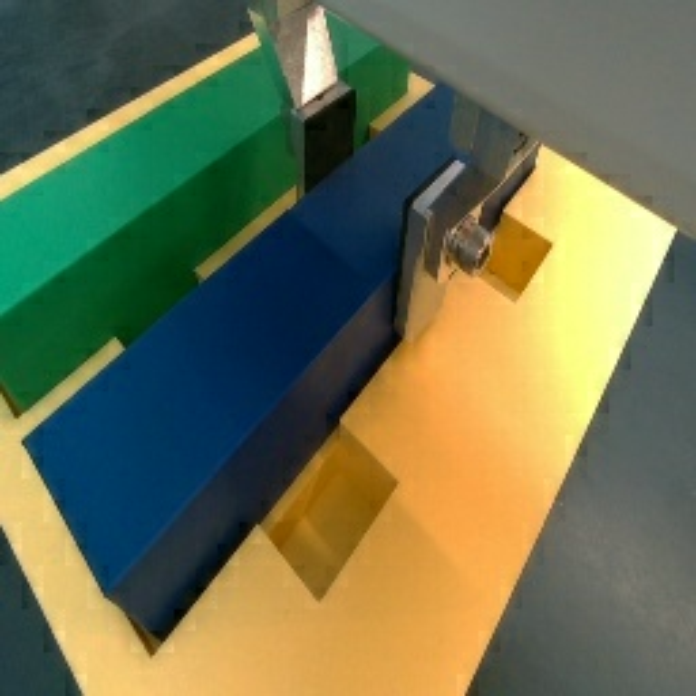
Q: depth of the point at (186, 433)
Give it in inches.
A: Approx. 3.8in
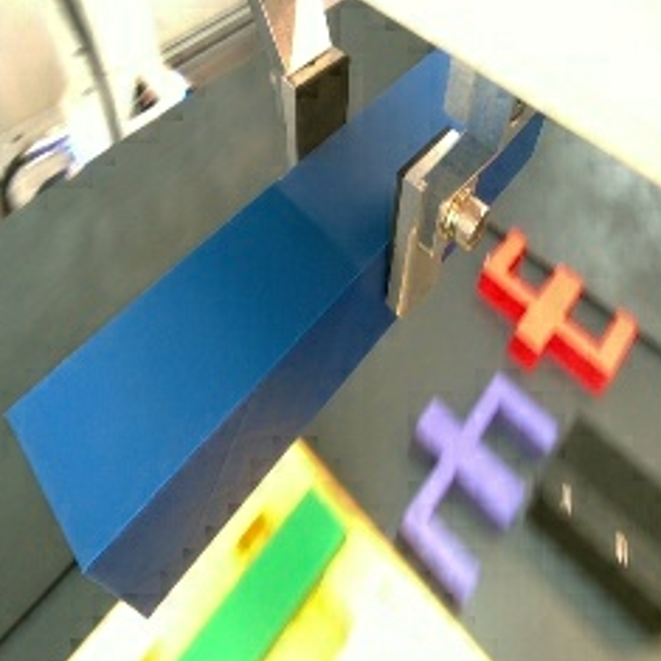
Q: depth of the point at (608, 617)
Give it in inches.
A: Approx. 14.4in
